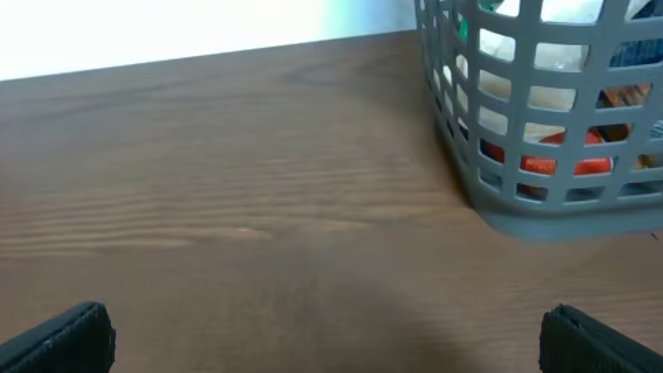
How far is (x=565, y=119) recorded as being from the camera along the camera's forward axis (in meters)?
0.22

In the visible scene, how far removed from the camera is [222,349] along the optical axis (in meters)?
0.26

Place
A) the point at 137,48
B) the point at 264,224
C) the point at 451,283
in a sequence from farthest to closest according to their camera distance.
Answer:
1. the point at 137,48
2. the point at 264,224
3. the point at 451,283

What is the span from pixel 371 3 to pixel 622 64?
0.42m

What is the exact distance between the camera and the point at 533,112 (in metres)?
0.22

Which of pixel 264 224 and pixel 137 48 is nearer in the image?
pixel 264 224

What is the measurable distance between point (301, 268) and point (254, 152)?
14.9 centimetres

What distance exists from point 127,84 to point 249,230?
0.34 meters

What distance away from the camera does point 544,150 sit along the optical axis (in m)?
0.24

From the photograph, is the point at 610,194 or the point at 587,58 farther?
the point at 610,194

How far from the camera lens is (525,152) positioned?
242 mm

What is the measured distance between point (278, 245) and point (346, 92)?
22.4cm

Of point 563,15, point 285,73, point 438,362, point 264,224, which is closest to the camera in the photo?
point 563,15

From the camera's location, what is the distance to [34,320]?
0.29 metres

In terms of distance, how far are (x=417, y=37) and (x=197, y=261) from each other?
0.41 meters

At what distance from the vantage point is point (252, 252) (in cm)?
32.0

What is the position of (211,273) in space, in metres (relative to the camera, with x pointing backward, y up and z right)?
(-0.309, -0.061, -0.084)

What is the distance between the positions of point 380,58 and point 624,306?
375 mm

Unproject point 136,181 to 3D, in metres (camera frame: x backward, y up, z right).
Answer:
(-0.400, 0.005, -0.178)

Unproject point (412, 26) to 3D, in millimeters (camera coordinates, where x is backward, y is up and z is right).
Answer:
(-593, 216, 109)

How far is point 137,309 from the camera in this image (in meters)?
0.29

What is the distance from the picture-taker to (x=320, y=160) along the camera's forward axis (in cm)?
39.5
